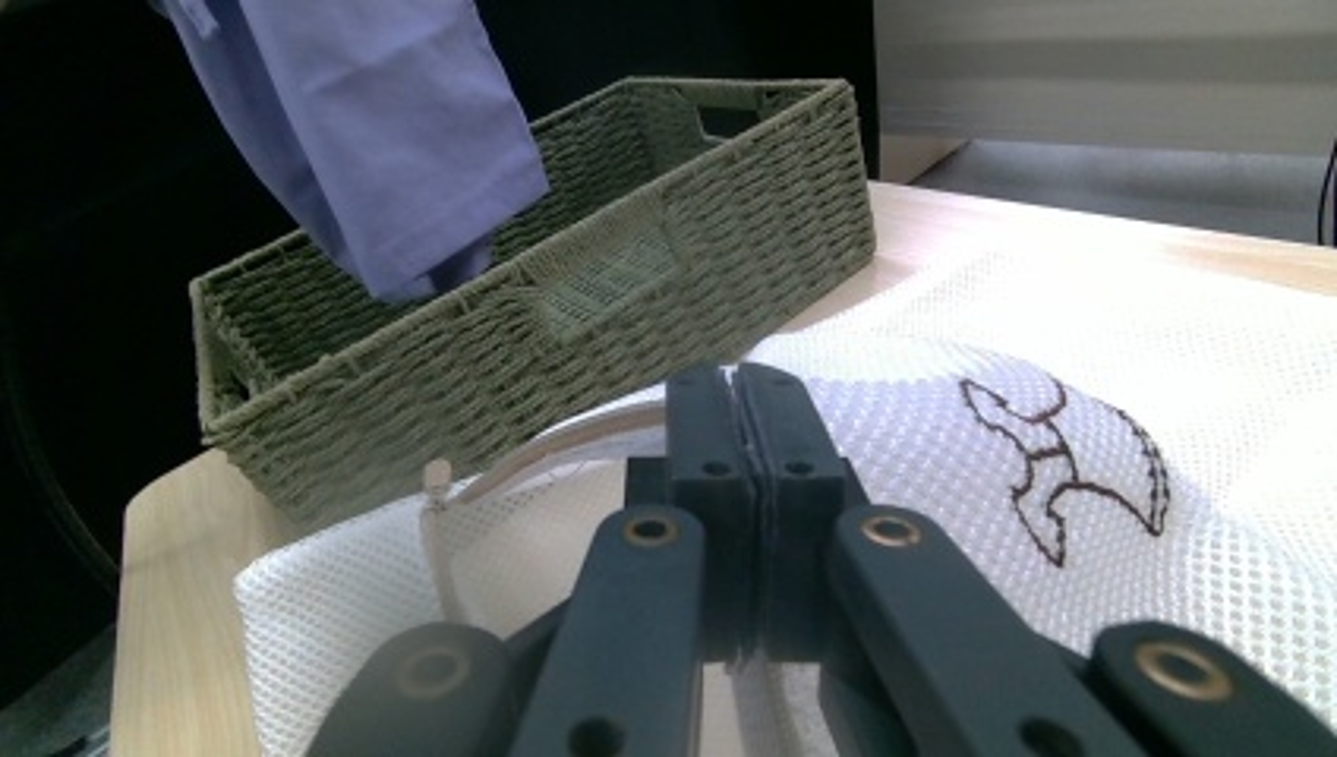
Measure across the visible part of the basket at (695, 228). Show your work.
Real size: about 37.2 cm
Edges: (203, 428), (855, 141)
Size in pixels = sqrt((855 - 203)^2 + (428 - 141)^2) = 712 px
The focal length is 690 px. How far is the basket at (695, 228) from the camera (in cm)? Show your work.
Depth = focal length * real size / size in pixels = 690 * 37.2 / 712 = 36.1 cm
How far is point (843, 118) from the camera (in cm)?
40.8
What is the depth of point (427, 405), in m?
0.32
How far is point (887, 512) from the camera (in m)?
0.07
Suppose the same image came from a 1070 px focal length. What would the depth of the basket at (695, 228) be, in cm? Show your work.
Depth = focal length * real size / size in pixels = 1070 * 37.2 / 712 = 55.9 cm
